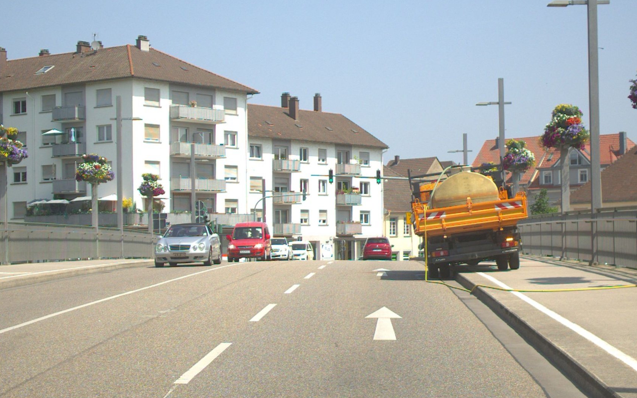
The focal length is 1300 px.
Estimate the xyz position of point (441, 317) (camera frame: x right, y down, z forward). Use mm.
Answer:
(1724, 1646, 18126)

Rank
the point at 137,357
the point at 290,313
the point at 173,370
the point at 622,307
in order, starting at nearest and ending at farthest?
the point at 173,370 < the point at 137,357 < the point at 622,307 < the point at 290,313

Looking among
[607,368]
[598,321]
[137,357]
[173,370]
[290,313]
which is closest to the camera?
[607,368]

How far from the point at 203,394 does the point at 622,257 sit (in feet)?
60.4

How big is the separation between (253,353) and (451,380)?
2681mm

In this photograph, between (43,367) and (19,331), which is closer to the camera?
(43,367)

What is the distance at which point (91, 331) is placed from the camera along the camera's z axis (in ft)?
52.0

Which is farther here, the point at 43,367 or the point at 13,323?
the point at 13,323

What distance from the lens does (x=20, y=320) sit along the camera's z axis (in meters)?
18.0

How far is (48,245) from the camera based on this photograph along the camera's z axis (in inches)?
1655

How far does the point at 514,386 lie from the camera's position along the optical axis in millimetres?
11071

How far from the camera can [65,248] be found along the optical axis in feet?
145

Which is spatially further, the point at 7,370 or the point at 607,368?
the point at 7,370

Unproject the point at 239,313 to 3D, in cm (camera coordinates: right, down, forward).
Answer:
(-114, 164, 1864)

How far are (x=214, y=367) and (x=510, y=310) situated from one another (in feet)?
22.5

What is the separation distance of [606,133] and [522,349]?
16563mm

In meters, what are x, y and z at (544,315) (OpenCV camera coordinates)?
(2.88, 1.47, 16.53)

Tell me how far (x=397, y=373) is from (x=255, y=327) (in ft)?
15.6

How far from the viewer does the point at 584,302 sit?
60.3 ft

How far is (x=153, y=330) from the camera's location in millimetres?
15874

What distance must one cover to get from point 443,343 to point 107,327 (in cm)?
450

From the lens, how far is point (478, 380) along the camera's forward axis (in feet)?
37.4

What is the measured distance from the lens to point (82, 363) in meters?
12.5
